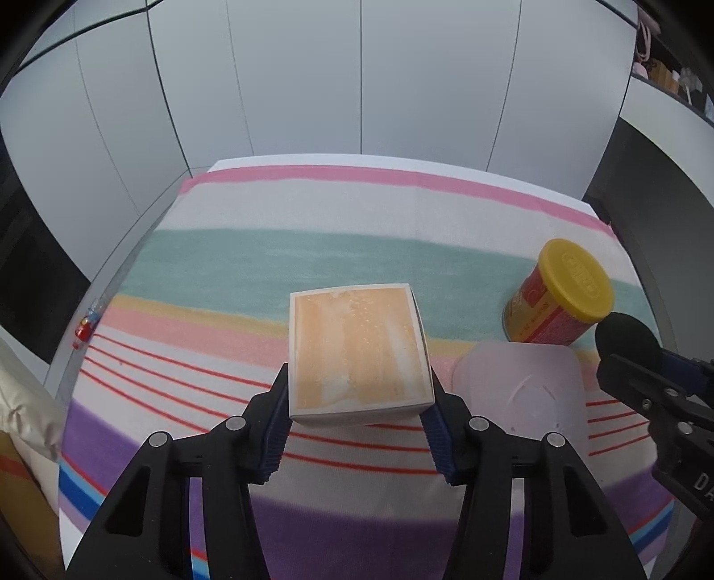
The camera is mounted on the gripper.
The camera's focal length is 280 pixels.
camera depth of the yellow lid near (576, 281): 112 millimeters.
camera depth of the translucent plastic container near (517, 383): 121 millimeters.
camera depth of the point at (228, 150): 977 millimeters.
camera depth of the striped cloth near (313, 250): 205 millimeters.
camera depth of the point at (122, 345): 156 millimeters.
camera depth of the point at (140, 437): 120 millimeters.
